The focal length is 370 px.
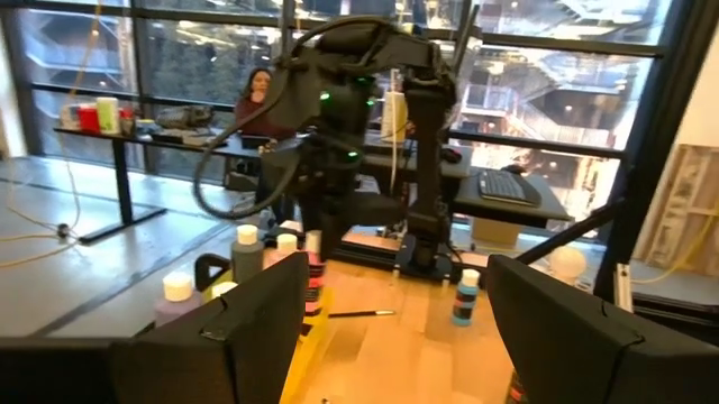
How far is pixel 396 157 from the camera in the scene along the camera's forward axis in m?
1.281

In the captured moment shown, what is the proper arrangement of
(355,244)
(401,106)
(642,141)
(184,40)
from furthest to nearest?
1. (184,40)
2. (401,106)
3. (355,244)
4. (642,141)

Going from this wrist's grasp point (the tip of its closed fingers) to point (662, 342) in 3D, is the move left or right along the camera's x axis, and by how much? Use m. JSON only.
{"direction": "right", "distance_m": 0.038}

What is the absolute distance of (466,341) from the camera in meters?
0.603

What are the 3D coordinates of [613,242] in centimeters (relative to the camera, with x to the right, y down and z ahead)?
(47.7, 7.1, 68.5)

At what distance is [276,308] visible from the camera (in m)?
0.078

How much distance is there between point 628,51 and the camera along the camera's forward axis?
116.13 inches

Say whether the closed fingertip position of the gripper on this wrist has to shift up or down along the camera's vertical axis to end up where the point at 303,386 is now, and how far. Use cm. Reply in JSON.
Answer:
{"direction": "down", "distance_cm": 22.1}

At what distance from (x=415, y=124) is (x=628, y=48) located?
3.313 meters

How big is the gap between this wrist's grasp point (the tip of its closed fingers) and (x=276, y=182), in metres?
0.298

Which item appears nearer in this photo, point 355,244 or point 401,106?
point 355,244

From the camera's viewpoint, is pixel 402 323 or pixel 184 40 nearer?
pixel 402 323

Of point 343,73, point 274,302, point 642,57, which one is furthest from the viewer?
point 642,57

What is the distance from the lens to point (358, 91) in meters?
0.382

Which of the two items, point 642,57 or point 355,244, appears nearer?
point 355,244

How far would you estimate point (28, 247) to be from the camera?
235.1 centimetres

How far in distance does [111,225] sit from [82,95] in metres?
2.043

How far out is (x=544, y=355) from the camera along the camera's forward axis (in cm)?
7.8

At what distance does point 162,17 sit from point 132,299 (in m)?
2.885

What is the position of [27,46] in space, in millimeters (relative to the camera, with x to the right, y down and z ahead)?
(-3559, -1691, 3830)

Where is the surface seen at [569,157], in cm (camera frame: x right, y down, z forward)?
(187.8, -43.8, 329.2)

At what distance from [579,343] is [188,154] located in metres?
4.223

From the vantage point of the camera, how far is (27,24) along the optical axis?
376.2 cm

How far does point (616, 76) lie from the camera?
119.59 inches

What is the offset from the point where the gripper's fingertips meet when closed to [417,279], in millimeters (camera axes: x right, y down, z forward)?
(107, 142, 677)

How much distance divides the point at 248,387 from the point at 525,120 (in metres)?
3.625

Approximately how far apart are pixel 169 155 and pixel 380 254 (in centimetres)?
372.9
